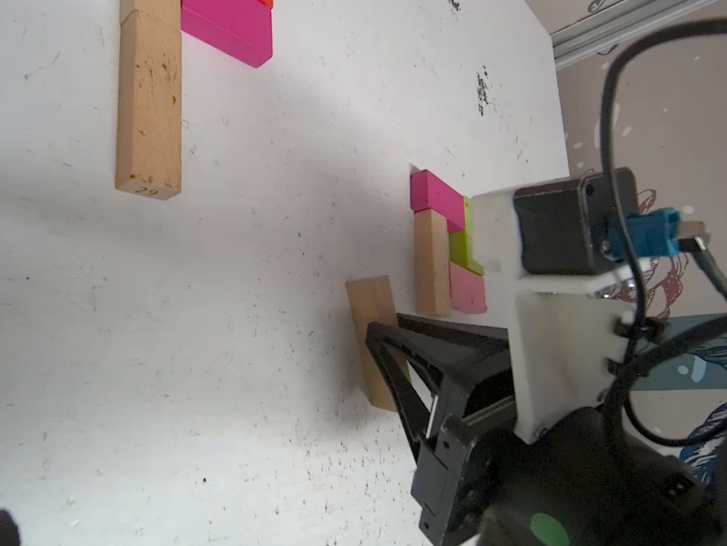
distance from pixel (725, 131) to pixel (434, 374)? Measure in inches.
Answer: About 26.8 in, straight-line.
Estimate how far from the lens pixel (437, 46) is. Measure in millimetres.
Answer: Close to 476 mm.
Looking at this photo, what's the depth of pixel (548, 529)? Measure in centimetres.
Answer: Close to 20.3 cm.
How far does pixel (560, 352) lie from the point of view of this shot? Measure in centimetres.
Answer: The depth is 22.0 cm.
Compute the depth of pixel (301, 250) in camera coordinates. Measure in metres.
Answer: I'd say 0.274 m.
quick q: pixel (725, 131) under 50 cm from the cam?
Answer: No.
